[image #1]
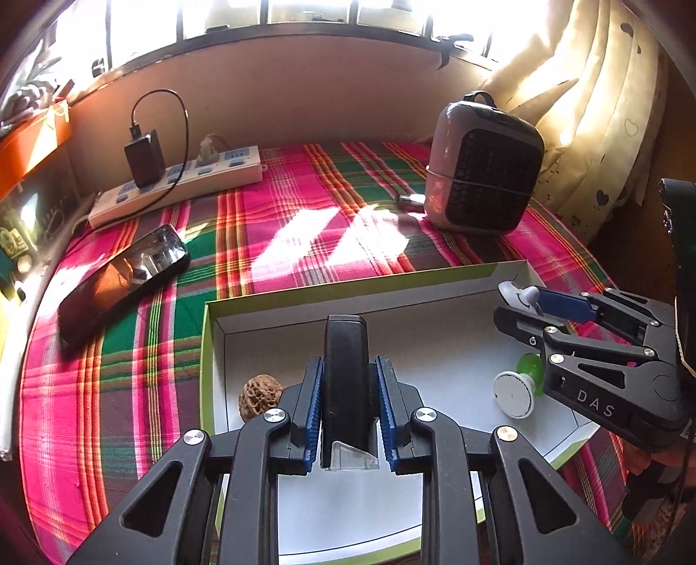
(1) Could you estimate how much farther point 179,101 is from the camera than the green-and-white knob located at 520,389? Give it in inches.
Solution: From the viewpoint, point 179,101 is farther than the green-and-white knob located at 520,389 by approximately 5.9 in.
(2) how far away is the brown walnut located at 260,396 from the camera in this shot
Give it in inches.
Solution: The depth of the brown walnut located at 260,396 is 4.5 in.
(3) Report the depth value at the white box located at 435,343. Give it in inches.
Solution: In this image, the depth of the white box located at 435,343 is roughly 6.7 in.
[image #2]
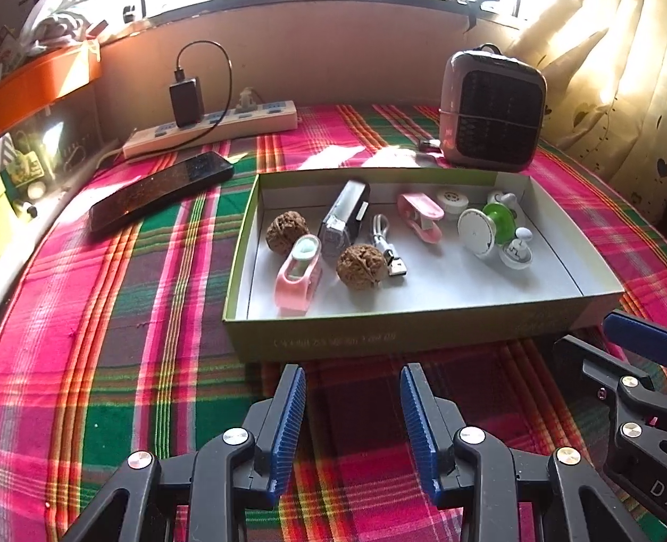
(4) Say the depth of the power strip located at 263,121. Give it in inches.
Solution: Relative to the camera, the power strip located at 263,121 sits at a depth of 15.4 in.
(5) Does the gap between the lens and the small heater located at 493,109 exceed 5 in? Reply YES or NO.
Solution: YES.
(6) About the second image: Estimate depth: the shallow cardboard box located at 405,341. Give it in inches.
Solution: Relative to the camera, the shallow cardboard box located at 405,341 sits at a depth of 6.1 in.
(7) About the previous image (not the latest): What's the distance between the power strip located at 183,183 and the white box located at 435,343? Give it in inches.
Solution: Taking depth into account, the power strip located at 183,183 and the white box located at 435,343 are 12.1 in apart.
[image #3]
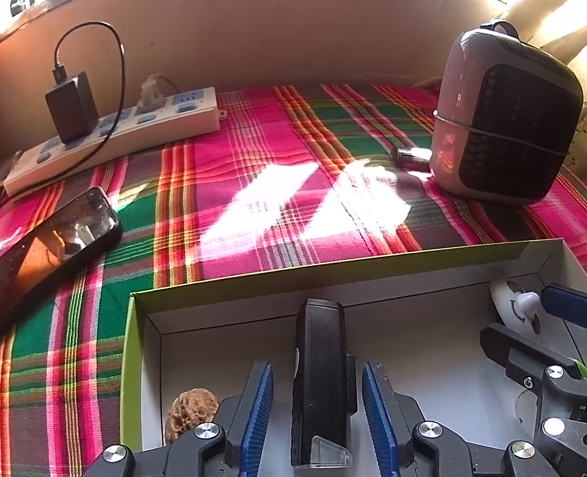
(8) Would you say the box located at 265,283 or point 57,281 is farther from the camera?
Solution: Depth comparison of the box located at 265,283 and point 57,281: the farther is point 57,281.
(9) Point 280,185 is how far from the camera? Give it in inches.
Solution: The estimated depth of point 280,185 from the camera is 8.6 in.
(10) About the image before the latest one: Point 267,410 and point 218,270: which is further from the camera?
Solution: Between point 267,410 and point 218,270, the greater distance from the camera belongs to point 218,270.
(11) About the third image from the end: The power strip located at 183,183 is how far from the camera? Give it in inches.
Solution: By my estimate, the power strip located at 183,183 is 9.8 in from the camera.
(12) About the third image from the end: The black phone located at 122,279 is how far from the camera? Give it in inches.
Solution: From where the picture was taken, the black phone located at 122,279 is about 6.8 in away.
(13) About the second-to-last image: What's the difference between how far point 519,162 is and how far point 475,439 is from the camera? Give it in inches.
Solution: Compared with point 475,439, point 519,162 is farther from the lens by 9.2 in.
